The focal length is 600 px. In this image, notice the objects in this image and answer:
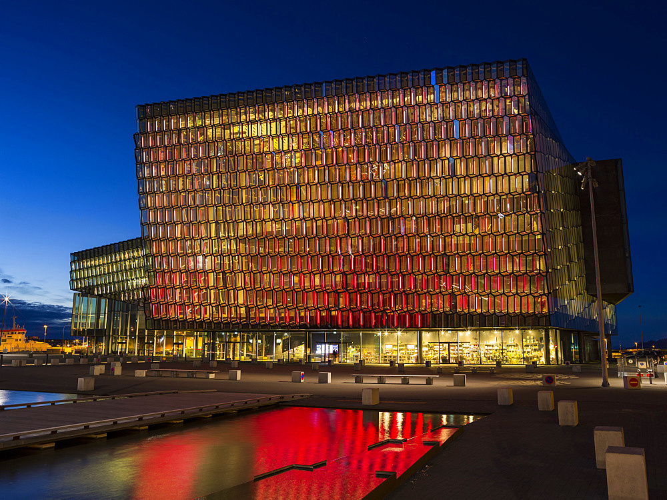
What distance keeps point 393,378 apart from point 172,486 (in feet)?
85.3

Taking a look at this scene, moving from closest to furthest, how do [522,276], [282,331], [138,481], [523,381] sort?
1. [138,481]
2. [523,381]
3. [522,276]
4. [282,331]

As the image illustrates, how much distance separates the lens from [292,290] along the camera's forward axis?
67.7 metres

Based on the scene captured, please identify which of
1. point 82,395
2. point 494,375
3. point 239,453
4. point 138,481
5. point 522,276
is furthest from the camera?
point 522,276

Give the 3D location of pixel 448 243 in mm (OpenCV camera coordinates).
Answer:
(11843, -721, 61656)

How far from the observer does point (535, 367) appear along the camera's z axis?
176ft

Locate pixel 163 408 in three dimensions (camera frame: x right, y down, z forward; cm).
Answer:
(-502, 467, 1766)

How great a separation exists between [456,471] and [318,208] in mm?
58053

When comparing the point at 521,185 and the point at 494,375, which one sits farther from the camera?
the point at 521,185

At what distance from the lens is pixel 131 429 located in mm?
15117

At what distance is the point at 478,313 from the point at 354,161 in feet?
69.2

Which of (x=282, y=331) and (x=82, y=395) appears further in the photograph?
(x=282, y=331)

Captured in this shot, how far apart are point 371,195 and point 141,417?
51.0m

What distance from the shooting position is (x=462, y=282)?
60844 mm

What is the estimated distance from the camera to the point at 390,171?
2539 inches

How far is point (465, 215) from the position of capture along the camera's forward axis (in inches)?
2415

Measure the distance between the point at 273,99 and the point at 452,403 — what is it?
182 feet

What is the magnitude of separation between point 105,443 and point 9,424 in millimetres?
2401

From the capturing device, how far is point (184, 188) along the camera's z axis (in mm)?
73312

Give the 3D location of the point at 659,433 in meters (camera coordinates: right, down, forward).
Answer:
(7.69, 4.32, 14.14)

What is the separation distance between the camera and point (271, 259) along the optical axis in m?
68.9

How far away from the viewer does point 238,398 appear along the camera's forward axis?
71.0 feet

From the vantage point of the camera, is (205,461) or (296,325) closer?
(205,461)
